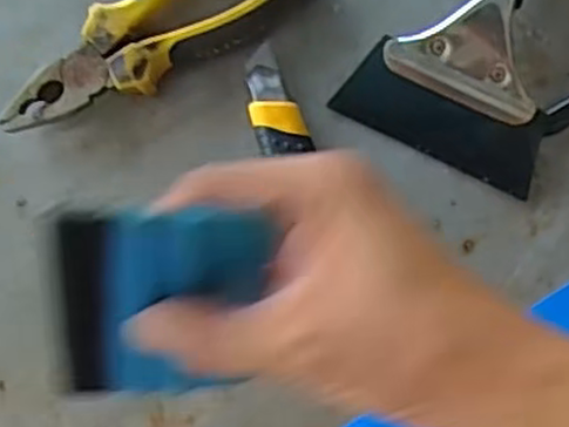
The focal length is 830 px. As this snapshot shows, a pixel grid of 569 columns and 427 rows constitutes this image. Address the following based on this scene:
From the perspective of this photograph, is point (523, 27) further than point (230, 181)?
Yes

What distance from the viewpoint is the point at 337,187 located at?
0.276 m

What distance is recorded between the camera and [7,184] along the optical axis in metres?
0.488

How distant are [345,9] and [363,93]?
0.163 ft

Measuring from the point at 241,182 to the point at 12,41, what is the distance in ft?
0.873

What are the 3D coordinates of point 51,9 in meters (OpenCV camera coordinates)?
(-0.129, -0.113, 0.494)

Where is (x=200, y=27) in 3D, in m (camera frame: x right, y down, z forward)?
(-0.044, -0.098, 0.461)

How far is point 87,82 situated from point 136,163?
50mm

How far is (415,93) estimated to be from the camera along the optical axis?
1.537 feet

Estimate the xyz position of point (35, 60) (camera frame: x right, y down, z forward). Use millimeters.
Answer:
(-138, -85, 492)

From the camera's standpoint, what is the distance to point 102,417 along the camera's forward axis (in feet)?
1.571

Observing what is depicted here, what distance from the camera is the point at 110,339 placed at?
0.298 m

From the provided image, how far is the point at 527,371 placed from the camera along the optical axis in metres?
0.248

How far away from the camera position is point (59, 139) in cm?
48.8

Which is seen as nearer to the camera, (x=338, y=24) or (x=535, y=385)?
(x=535, y=385)

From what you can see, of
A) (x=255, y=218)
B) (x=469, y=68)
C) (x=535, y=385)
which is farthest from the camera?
(x=469, y=68)

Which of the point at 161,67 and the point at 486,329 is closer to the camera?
the point at 486,329

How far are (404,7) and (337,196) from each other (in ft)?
0.789

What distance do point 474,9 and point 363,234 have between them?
0.756 ft

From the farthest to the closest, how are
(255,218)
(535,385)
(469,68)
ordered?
(469,68) > (255,218) > (535,385)

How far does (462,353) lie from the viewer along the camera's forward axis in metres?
0.250

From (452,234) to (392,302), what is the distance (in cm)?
22.6

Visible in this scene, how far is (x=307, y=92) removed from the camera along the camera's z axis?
0.481 metres
